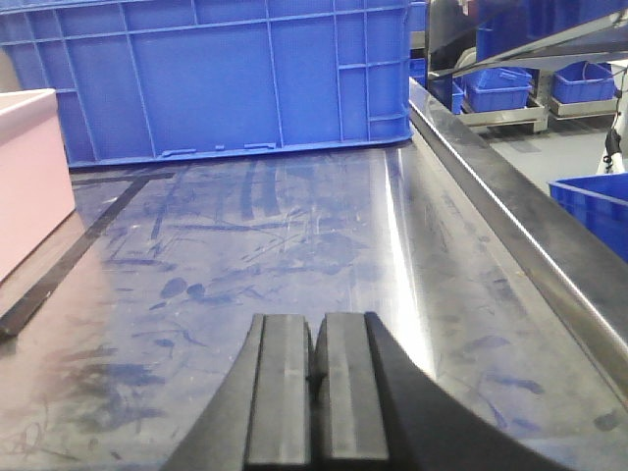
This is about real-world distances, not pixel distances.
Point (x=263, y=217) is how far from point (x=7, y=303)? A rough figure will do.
17 cm
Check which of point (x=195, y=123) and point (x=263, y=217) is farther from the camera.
point (x=195, y=123)
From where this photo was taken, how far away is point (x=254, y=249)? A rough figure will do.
33 cm
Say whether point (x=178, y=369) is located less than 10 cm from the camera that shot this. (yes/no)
no
